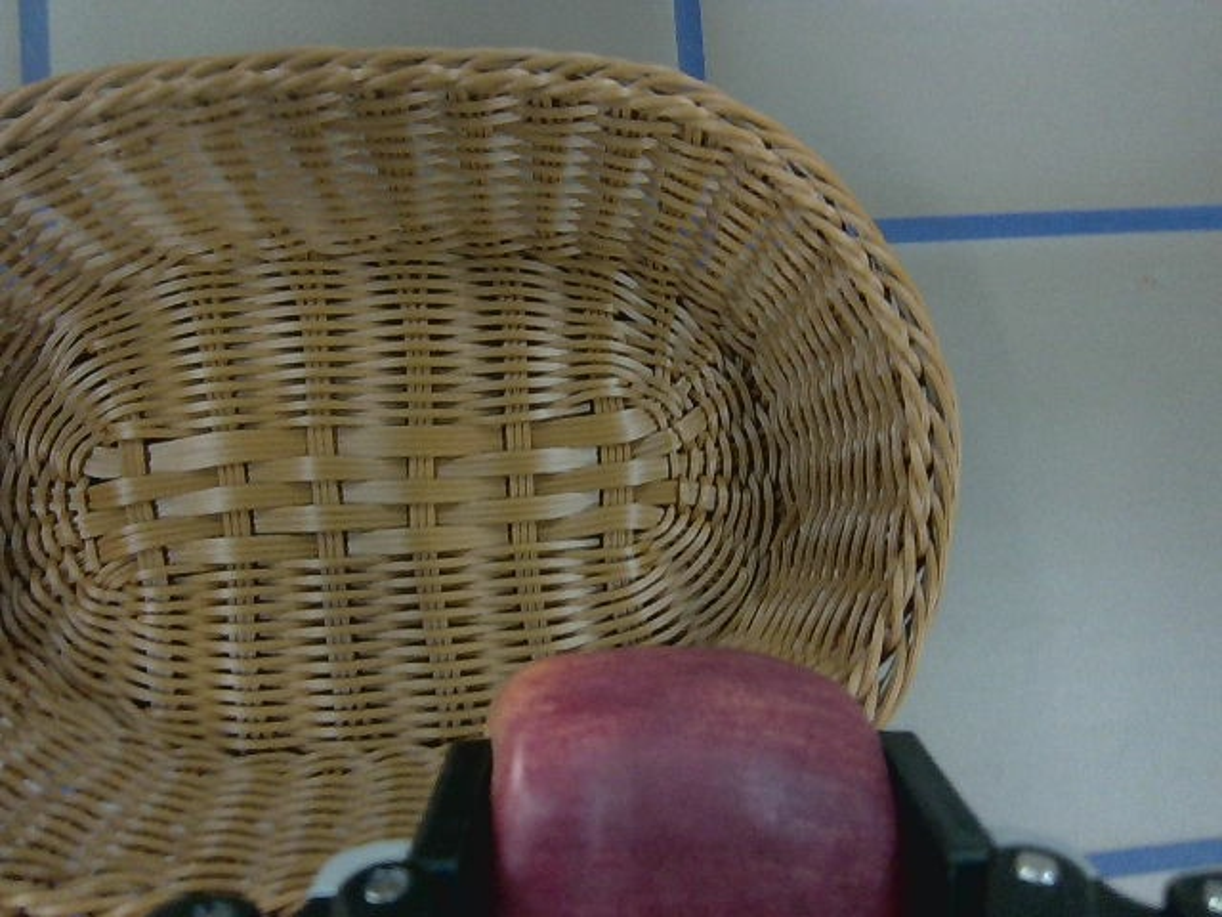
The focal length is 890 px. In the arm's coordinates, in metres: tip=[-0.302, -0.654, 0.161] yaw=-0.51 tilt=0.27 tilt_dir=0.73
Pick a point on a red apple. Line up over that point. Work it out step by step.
Red apple: pixel (673, 782)
Going straight down, the gripper lands at: (680, 778)
Gap right in the picture ≈ -0.006 m
Gap up in the picture ≈ 0.006 m
Picture right, in the arm's axes = (cos(yaw), sin(yaw)) = (cos(-0.51), sin(-0.51)) = (0.873, -0.488)
Picture up, in the arm's axes = (-sin(yaw), cos(yaw)) = (0.488, 0.873)
Move = gap right * picture right + gap up * picture up = -0.006 * (0.873, -0.488) + 0.006 * (0.488, 0.873) = (-0.002, 0.008) m
Target = tip + move = (-0.302, -0.654) + (-0.002, 0.008) = (-0.304, -0.646) m
Length of the move = sqrt((-0.002)^2 + 0.008^2) = 0.008 m
Lined up before moving (within 0.02 m)? 0.008 < 0.02, so yes
